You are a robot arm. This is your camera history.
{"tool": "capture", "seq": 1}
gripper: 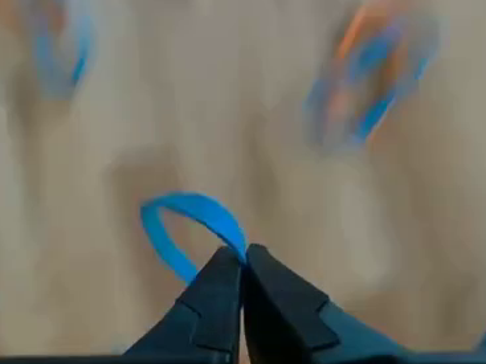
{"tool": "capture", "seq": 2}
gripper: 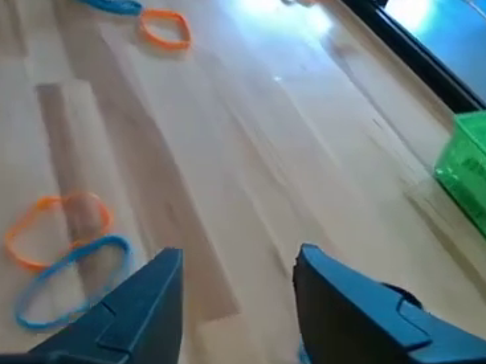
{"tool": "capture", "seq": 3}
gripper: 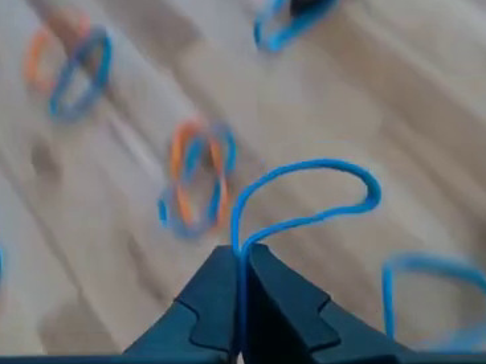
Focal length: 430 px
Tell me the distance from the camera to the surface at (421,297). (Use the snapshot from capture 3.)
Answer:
That's 9.4 inches.
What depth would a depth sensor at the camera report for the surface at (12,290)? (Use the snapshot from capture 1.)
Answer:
8.9 inches, roughly.
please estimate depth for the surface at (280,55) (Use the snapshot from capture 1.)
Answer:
Depth: 9.3 inches.
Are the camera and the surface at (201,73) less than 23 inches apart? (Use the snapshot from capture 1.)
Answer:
yes
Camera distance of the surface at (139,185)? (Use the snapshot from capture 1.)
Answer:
9.1 inches.
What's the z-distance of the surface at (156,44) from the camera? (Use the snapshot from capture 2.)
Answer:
Close to 16.4 inches.
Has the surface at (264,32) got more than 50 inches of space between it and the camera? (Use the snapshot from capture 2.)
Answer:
no
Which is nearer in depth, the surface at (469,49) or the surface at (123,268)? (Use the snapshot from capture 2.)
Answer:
The surface at (123,268) is the nearer one.
